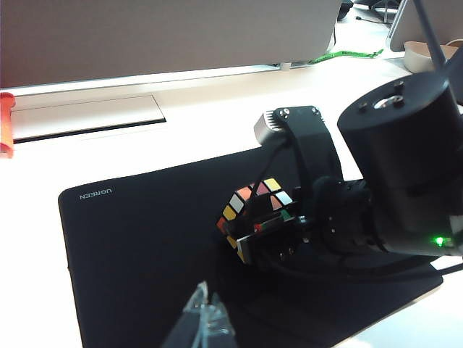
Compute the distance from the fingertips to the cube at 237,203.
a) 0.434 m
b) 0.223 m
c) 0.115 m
b) 0.223 m

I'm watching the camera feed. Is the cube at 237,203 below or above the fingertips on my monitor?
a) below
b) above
b) above

